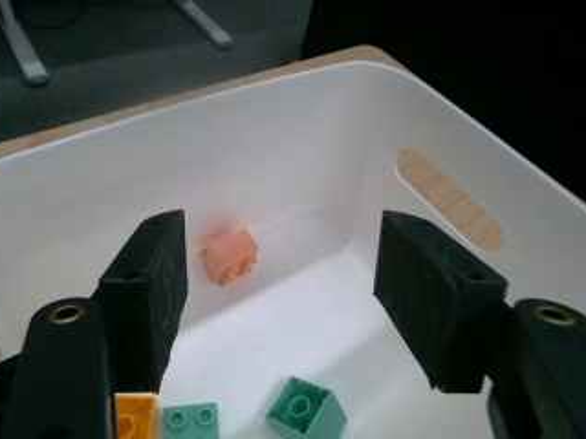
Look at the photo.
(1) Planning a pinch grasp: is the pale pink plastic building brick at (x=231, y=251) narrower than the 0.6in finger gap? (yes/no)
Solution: no
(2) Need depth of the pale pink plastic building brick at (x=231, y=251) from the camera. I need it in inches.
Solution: 10.9in
